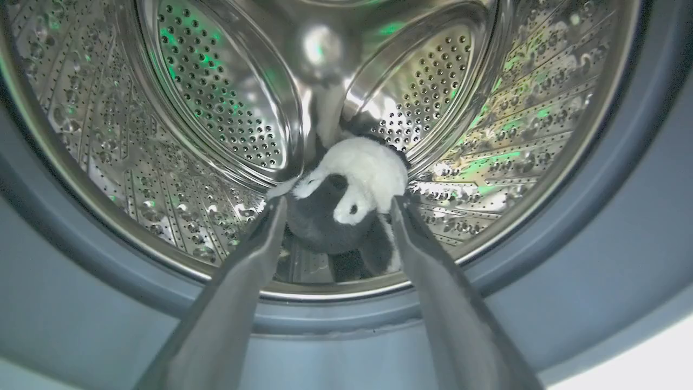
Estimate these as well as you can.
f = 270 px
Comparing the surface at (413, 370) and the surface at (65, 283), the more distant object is the surface at (413, 370).
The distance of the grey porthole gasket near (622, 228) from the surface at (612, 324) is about 4.6 cm.
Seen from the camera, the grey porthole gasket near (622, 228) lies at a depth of 12.1 cm.
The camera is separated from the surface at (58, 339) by 10.9 cm.
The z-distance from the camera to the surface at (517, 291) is 15.5 cm.
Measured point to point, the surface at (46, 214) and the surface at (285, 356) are 15.6 cm apart.
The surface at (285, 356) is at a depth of 17.5 cm.
